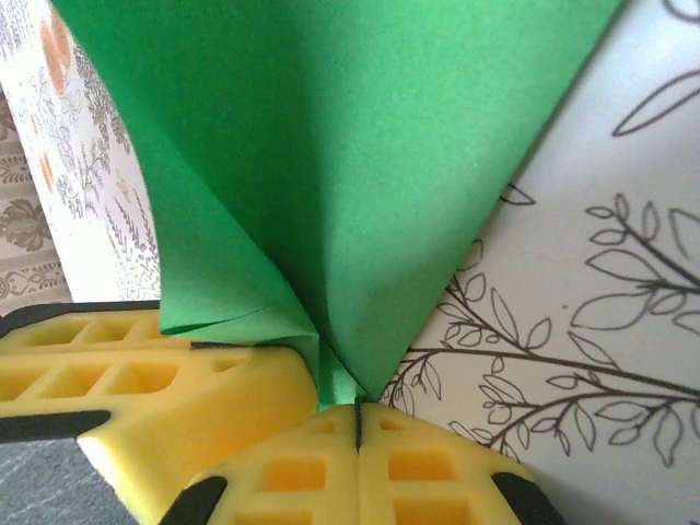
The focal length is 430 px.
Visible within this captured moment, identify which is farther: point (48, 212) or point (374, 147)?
point (48, 212)

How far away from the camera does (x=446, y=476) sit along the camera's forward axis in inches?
2.77

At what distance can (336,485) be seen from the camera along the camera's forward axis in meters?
0.061

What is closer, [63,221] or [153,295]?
[153,295]

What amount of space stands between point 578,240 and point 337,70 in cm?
4.2

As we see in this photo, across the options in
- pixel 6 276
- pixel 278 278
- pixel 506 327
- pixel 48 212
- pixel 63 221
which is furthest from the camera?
pixel 6 276

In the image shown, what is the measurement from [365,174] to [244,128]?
0.022 meters

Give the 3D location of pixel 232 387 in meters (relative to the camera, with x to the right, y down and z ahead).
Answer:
(-0.022, 0.022, 0.076)

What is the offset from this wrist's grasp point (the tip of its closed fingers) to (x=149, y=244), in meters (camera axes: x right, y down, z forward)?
(-0.094, -0.044, 0.101)

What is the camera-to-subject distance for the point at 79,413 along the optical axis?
0.217ft

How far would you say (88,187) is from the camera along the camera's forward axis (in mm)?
270

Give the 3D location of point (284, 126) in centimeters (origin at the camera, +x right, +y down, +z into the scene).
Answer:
(-1.2, -2.3, 7.2)

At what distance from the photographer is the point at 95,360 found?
81mm

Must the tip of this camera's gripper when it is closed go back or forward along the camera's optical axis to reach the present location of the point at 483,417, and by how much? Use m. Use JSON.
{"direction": "back", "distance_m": 0.025}

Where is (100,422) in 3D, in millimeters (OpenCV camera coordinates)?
(-38, 24, 64)

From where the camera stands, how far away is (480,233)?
60 millimetres

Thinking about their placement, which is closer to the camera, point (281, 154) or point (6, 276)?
point (281, 154)

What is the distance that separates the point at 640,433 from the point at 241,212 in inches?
2.80

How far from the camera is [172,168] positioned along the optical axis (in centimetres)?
6.9

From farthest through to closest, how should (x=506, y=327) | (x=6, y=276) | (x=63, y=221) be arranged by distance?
(x=6, y=276) → (x=63, y=221) → (x=506, y=327)

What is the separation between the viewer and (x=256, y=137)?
7.3 centimetres

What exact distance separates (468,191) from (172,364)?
0.063 meters

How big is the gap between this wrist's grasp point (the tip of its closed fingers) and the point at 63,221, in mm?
430

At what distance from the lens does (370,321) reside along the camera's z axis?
0.263 feet

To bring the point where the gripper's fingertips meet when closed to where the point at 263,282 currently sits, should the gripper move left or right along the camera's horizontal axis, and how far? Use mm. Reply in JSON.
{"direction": "left", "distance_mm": 18}

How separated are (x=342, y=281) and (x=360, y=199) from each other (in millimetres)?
17

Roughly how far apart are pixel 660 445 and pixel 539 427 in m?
0.015
